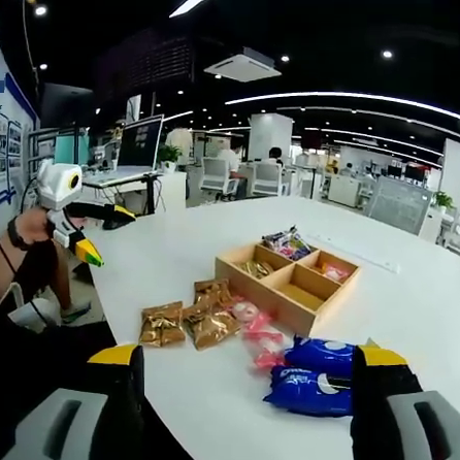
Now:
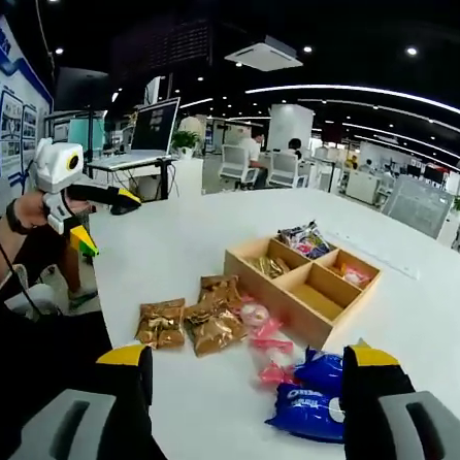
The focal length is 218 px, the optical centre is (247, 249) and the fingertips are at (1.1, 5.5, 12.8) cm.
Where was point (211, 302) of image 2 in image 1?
[206, 303]
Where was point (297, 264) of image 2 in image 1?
[281, 265]
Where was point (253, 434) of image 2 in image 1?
[251, 412]
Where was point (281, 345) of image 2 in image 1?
[272, 336]
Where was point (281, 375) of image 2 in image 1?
[273, 360]
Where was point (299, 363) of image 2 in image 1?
[288, 347]
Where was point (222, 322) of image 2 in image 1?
[217, 318]
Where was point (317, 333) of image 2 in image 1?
[301, 322]
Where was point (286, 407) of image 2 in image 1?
[280, 385]
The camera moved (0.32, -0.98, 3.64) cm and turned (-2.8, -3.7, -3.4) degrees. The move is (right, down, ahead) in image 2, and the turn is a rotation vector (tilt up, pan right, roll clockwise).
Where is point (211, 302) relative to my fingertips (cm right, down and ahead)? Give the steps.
Match in image 1: (206, 303)
Lens distortion: small
Without the rotation = (206, 303) rotated by (2.8, 3.7, 3.4) degrees = (218, 289)
Parallax in y = 289 − 302 = -13 px
Pixels from centre = 289 − 249 = 40 px
Depth = (focal length × move down − pixels from centre × move ahead) / parallax = (218 × (-0.98) − 40 × 3.64) / (-13) = (-213.64 − 145.6) / (-13) = -359.24 / (-13) = 27.6 cm
Right of the camera ≈ -4.6 cm
Down from the camera ≈ 7.0 cm
Offset = (right, down, depth) − fingertips = (-4.6, 7.0, 27.6) − (1.1, 5.5, 12.8) = (-5.7, 1.5, 14.8) cm
Would the fingertips close on that exact spot? no
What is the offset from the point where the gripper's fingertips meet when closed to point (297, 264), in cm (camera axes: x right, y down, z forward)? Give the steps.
Match in image 1: (281, 265)
Lens distortion: small
Without the rotation = (281, 265) rotated by (2.8, 3.7, 3.4) degrees = (295, 257)
Parallax in y = 257 − 264 = -7 px, too small to triangulate
Estimated depth ≈ 36.9 cm
Right of the camera ≈ 8.7 cm
Down from the camera ≈ 2.6 cm
Offset = (right, down, depth) − fingertips = (8.7, 2.6, 36.9) − (1.1, 5.5, 12.8) = (7.6, -2.9, 24.1) cm
Would the fingertips close on that exact spot? no
